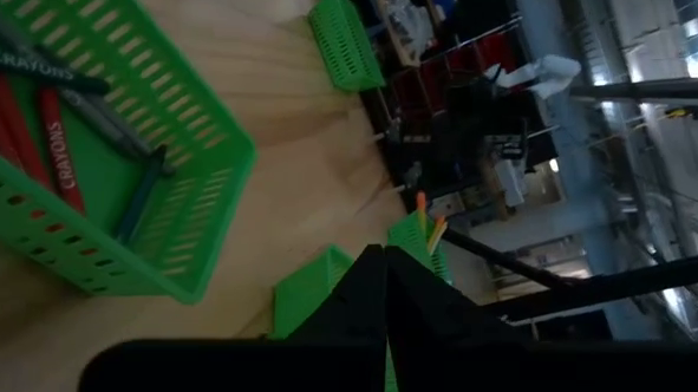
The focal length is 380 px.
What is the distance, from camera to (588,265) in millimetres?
3507

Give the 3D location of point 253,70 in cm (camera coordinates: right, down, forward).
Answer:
(-9.6, -12.6, 38.5)

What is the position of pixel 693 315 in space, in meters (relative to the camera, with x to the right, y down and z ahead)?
(3.034, 1.056, 3.297)

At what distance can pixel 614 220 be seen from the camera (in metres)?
3.407

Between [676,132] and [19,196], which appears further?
[676,132]

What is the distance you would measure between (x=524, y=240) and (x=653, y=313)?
1.281 m

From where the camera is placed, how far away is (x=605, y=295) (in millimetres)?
674

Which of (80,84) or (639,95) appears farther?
(639,95)

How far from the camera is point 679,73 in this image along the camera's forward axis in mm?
3045

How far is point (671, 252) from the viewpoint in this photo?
10.661 ft

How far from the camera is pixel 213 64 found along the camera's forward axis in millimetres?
327

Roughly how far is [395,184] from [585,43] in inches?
137.45

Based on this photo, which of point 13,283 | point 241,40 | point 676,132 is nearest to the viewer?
point 13,283

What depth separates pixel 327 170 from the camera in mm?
468

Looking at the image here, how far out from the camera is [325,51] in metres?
0.600

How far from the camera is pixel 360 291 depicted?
7.4 cm

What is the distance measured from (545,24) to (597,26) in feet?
1.347

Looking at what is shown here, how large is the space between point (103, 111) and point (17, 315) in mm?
111

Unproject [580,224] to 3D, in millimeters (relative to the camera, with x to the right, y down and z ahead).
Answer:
(2154, 270, 3515)

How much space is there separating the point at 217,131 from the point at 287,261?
13.8 centimetres

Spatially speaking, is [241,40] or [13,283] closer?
[13,283]

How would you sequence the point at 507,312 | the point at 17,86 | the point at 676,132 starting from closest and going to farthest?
the point at 17,86
the point at 507,312
the point at 676,132

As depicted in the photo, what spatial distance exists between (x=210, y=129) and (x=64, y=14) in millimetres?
87
